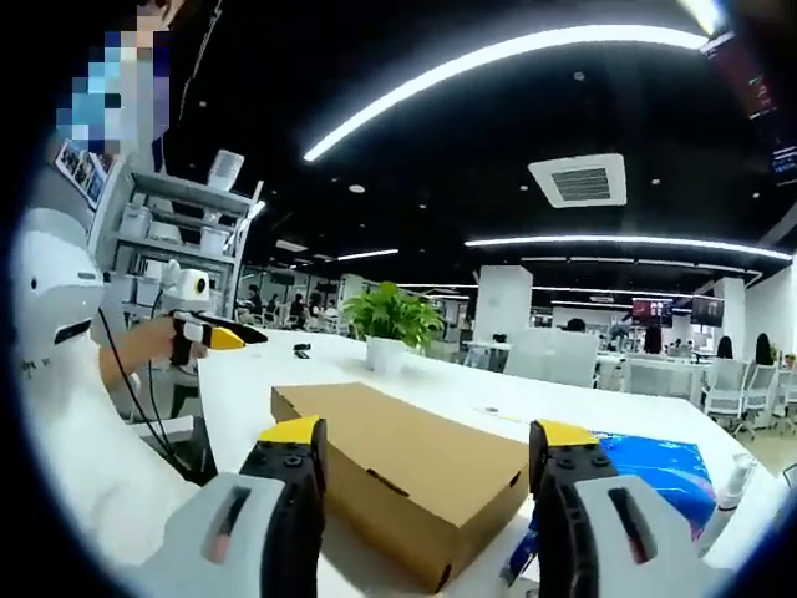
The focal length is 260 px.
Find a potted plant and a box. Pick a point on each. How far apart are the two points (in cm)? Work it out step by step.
Potted plant: pixel (394, 320), depth: about 89.8 cm
Box: pixel (425, 485), depth: about 15.0 cm
Gap in the image plane: about 11.1 cm
Depth gap = 89.8 - 15.0 = 74.8 cm
Distance = sqrt(gap in the image plane^2 + depth gap^2) = sqrt(11.1^2 + 74.8^2) = 75.6 cm
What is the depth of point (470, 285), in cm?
545.3
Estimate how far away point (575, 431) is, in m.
0.084
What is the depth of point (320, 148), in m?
2.294
